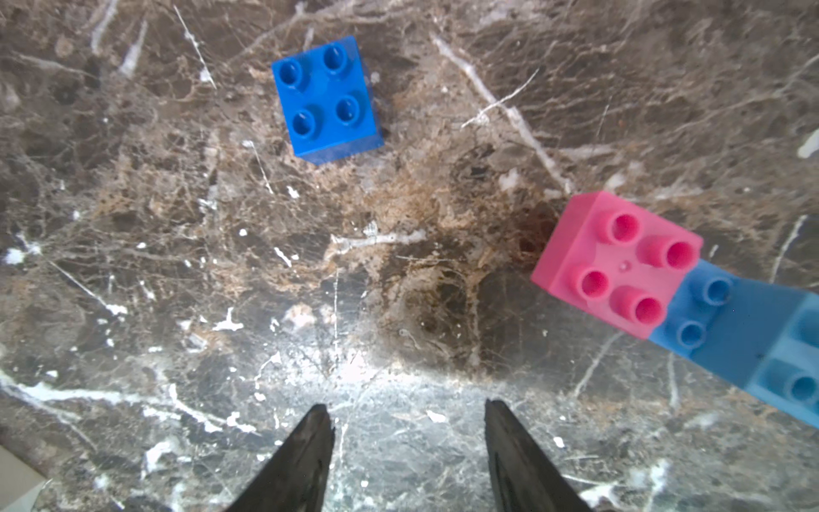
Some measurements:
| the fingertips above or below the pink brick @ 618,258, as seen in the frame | below |
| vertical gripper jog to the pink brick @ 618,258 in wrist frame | 5.0 centimetres up |
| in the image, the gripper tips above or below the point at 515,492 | above |
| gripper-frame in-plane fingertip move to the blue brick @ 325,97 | 3.0 centimetres left; 8.9 centimetres up |
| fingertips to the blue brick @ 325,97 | 10.7 centimetres |
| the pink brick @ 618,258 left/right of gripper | right |
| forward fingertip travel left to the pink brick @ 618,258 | 1.1 centimetres |
